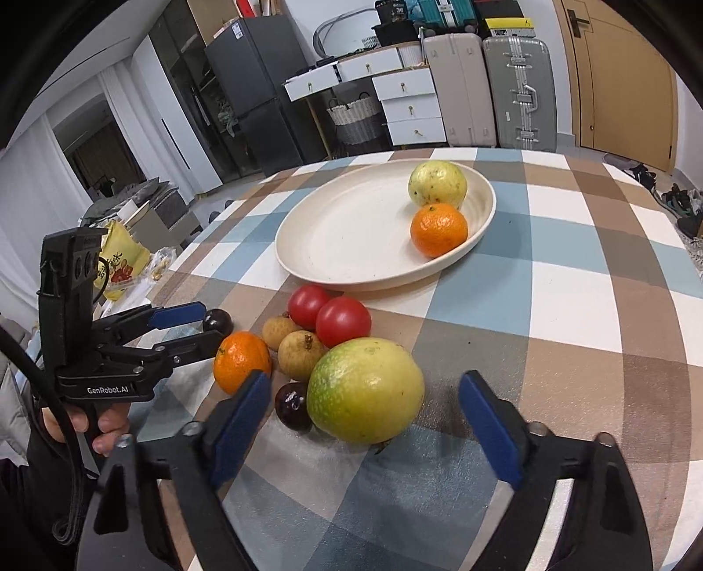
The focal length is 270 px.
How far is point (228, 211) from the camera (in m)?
0.465
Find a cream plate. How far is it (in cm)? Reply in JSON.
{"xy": [345, 238], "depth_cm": 25.5}
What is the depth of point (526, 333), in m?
0.142
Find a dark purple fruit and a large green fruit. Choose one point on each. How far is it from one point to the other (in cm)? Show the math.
Dark purple fruit: at (291, 407), depth ≈ 13.3 cm
Large green fruit: at (367, 387), depth ≈ 10.1 cm
Difference in the image plane ≈ 4.6 cm
Depth difference = 13.3 - 10.1 = 3.2 cm
Straight-line distance = √(difference in the image plane² + depth difference²) = √(4.6² + 3.2²) = 5.6 cm
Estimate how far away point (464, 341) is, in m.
0.153
